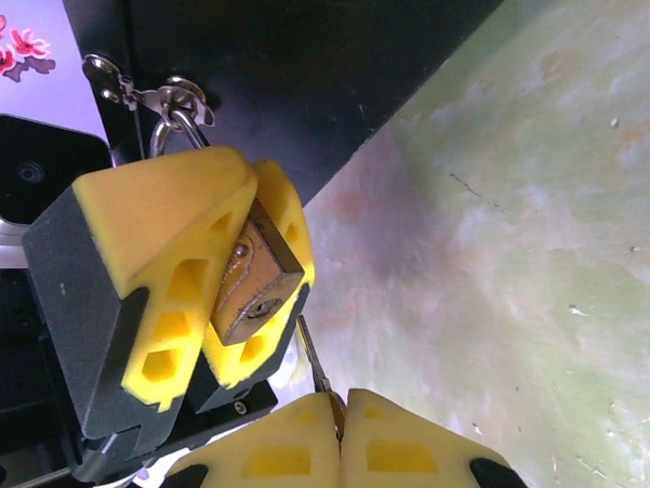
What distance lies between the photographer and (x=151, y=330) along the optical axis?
92 mm

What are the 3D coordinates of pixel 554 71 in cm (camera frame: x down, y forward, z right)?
(-5.5, 13.4, 7.4)

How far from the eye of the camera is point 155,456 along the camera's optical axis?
0.12 metres

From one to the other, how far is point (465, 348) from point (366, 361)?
106 mm

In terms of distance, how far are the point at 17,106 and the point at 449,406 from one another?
30.61 inches

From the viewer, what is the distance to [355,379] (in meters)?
0.29

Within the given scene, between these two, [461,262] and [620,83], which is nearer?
[620,83]

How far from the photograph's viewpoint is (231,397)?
12.9 centimetres

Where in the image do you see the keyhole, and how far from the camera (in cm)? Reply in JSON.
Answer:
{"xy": [265, 308], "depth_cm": 10.3}

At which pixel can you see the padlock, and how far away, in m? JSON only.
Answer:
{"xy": [252, 284], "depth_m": 0.097}

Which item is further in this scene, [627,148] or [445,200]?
[445,200]

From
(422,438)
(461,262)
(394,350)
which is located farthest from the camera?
(394,350)

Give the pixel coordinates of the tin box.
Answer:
[306, 54]

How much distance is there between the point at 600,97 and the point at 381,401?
4.22 inches

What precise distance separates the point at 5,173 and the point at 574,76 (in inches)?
7.30

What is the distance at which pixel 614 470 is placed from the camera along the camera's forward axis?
11.8cm

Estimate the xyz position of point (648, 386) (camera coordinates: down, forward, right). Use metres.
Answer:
(0.038, 0.109, 0.086)

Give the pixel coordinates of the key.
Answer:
(315, 368)

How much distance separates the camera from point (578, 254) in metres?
0.13

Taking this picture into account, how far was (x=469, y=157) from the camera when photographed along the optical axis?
0.571 feet

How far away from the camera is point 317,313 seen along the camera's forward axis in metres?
0.37
